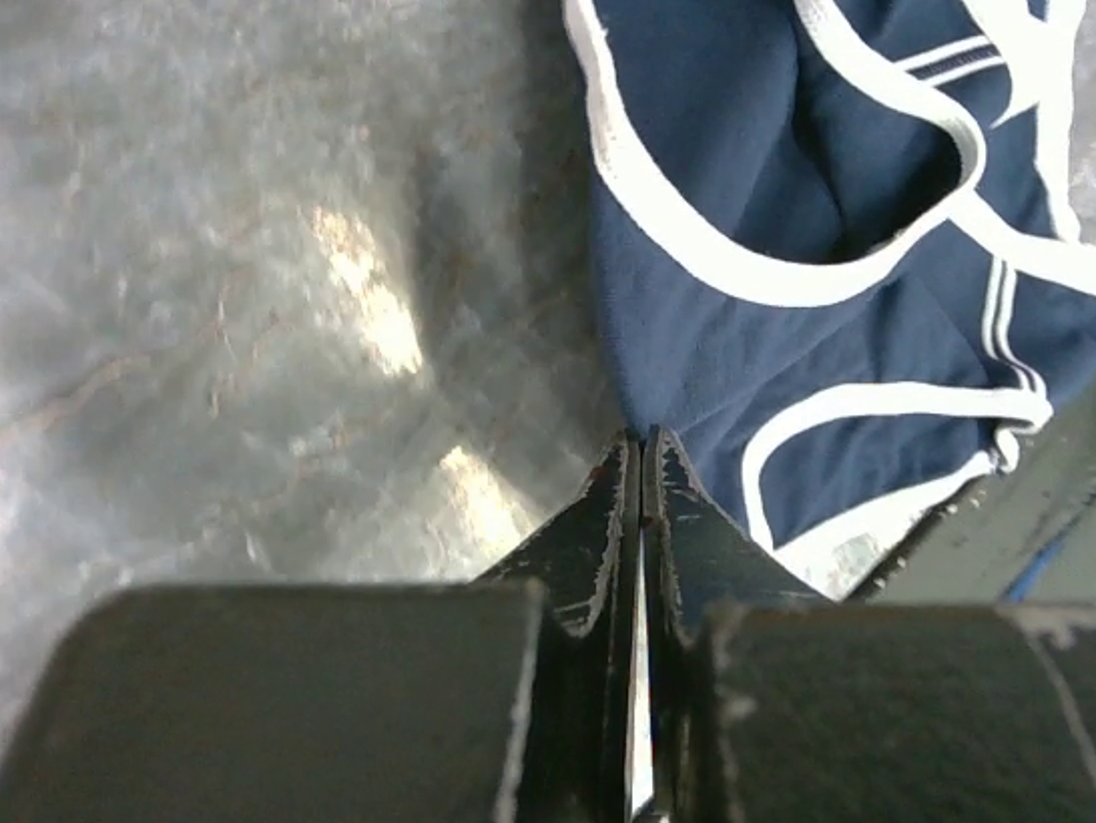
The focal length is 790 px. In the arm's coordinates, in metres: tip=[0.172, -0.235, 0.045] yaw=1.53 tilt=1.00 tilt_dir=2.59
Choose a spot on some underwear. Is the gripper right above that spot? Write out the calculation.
Underwear: pixel (801, 149)
Going straight down, the gripper lands at: (545, 428)
Offset right in the picture ≈ 0.072 m
Offset up in the picture ≈ 0.070 m
Picture right, in the arm's axes = (cos(yaw), sin(yaw)) = (cos(1.53), sin(1.53)) = (0.041, 0.999)
Picture up, in the arm's axes = (-sin(yaw), cos(yaw)) = (-0.999, 0.041)
Move = offset right * picture right + offset up * picture up = 0.072 * (0.041, 0.999) + 0.070 * (-0.999, 0.041) = (-0.067, 0.075) m
Goal = tip + move = (0.172, -0.235) + (-0.067, 0.075) = (0.105, -0.160) m
Distance to move = sqrt((-0.067)^2 + 0.075^2) = 0.101 m
Lined up (within 0.02 m)? 0.101 >= 0.02, so no
